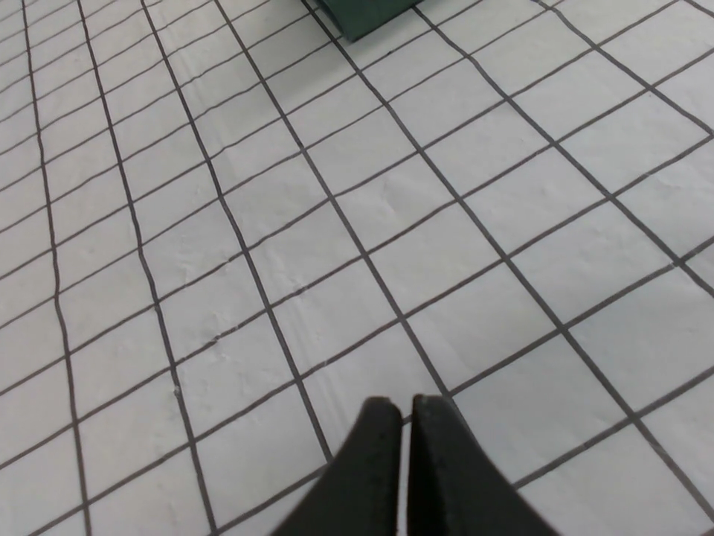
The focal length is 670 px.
Which sits closer to the camera, the surface at 431,49 or the surface at 148,498, in this frame?
Answer:
the surface at 148,498
Depth difference? the surface at 312,23 vs. the surface at 634,76. (Unit: centimetres) Round it. Write numbers in words.
Answer:
twelve centimetres
For this image, determine the depth of the surface at 523,397. (Unit: centimetres) Round it. Write numbers in words.
Answer:
twenty-three centimetres
Which is nearer in depth, the surface at 642,347 or the surface at 163,375?
Answer:
the surface at 642,347
Work out how far the surface at 148,498 is from the surface at 642,347. (Unit: centimetres) Round it. Write numbers in words.
Answer:
nineteen centimetres
